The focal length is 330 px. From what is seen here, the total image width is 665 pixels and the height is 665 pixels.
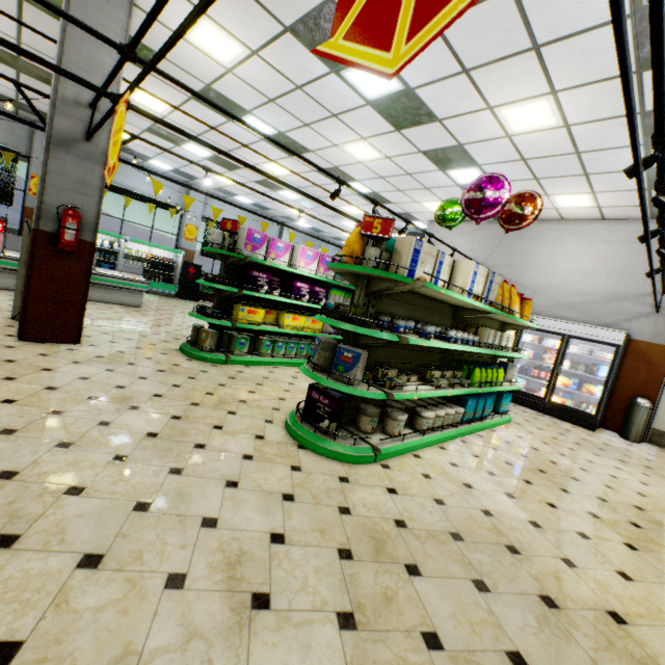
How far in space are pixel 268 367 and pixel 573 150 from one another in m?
6.66

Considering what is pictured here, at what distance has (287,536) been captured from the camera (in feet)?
7.05

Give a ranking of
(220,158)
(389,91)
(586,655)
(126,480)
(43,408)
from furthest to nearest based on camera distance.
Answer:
(220,158) > (389,91) > (43,408) > (126,480) > (586,655)

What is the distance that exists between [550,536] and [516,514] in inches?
11.3

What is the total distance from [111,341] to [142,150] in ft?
29.6

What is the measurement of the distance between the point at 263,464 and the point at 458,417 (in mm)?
3070

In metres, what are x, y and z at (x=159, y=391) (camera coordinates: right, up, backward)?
(-2.09, -0.71, -4.01)

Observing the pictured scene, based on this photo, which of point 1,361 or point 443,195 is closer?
point 1,361

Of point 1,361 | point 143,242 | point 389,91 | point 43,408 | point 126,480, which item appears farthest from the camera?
point 143,242

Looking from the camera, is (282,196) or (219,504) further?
(282,196)

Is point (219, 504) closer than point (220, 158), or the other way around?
point (219, 504)

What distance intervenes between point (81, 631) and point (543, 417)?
28.6ft

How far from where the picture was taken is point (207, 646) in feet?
4.64

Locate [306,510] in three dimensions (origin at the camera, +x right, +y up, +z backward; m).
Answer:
(-0.20, -1.31, -2.45)

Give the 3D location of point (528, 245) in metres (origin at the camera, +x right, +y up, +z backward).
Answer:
(5.60, 2.48, -9.50)

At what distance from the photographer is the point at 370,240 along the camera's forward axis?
3959 millimetres

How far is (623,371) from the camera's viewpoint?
781cm

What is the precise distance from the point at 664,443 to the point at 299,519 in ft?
29.7

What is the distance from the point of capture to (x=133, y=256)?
1379 centimetres

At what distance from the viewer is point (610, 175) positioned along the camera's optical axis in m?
6.29

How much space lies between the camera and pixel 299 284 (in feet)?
21.7

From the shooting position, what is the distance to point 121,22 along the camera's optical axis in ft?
14.9

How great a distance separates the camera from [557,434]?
20.9ft
